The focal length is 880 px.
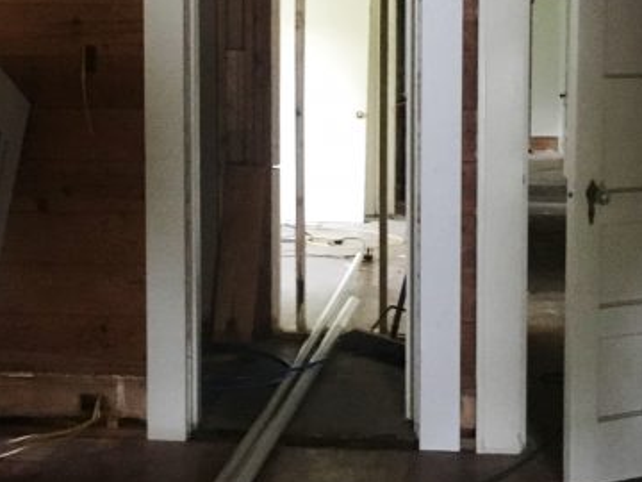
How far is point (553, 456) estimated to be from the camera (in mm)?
2981

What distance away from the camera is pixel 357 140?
6891 millimetres

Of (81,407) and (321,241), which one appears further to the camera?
(321,241)

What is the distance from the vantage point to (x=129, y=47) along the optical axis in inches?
117

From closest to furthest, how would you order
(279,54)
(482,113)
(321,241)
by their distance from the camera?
(482,113)
(279,54)
(321,241)

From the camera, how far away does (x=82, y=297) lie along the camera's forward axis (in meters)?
3.16

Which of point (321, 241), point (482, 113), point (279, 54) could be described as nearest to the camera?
point (482, 113)

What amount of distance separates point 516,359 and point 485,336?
0.13m

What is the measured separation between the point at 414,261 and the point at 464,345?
326 mm

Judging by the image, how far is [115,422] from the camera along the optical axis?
10.6ft

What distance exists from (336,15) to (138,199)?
168 inches

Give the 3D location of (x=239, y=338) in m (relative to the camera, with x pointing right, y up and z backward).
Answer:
(-0.37, -0.44, -4.24)

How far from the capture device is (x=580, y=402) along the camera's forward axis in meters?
2.66

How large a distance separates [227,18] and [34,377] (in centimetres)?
183

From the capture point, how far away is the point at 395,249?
20.3ft

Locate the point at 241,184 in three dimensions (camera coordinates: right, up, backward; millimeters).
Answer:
(-376, 276, -4240)

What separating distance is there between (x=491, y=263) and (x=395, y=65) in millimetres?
3672

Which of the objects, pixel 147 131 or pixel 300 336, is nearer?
pixel 147 131

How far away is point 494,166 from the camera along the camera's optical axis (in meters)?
2.83

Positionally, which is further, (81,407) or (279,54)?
(279,54)

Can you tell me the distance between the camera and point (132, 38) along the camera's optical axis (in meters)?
2.95

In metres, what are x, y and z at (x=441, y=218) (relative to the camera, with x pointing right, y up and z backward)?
(0.39, 0.08, -2.89)

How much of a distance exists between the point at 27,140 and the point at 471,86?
152 centimetres
